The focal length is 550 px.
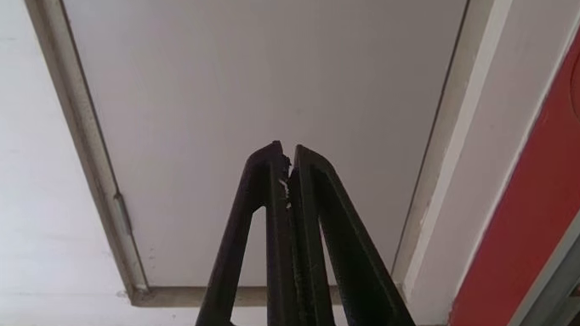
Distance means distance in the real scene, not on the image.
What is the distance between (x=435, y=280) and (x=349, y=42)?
564mm

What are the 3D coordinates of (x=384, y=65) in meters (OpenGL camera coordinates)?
(0.127, 0.134, -0.783)

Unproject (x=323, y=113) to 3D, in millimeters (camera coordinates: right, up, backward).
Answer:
(47, 74, -835)

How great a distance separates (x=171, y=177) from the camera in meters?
0.913

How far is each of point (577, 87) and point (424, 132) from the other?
22.2 centimetres

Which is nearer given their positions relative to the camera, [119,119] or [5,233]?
[119,119]

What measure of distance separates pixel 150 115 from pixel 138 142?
0.060m

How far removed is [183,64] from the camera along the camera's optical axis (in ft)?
2.492

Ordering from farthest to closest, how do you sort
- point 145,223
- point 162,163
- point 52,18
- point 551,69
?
point 145,223
point 162,163
point 551,69
point 52,18

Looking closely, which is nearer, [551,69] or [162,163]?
[551,69]

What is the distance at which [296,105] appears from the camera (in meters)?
0.822

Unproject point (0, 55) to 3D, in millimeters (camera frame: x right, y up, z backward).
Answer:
(-376, 141, -691)

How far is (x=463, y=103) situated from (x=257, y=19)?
32.5 centimetres

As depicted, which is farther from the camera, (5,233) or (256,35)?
(5,233)

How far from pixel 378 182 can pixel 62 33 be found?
0.543 meters

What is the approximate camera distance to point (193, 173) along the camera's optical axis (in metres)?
0.909

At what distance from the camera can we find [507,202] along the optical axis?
90.0cm

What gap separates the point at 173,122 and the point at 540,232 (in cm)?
54.4

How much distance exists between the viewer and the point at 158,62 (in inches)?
29.71

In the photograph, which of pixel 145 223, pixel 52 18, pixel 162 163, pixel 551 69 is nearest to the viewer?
pixel 52 18

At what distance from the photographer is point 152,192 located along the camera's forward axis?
938 mm

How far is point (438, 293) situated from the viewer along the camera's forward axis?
1133 millimetres

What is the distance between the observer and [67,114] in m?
0.778
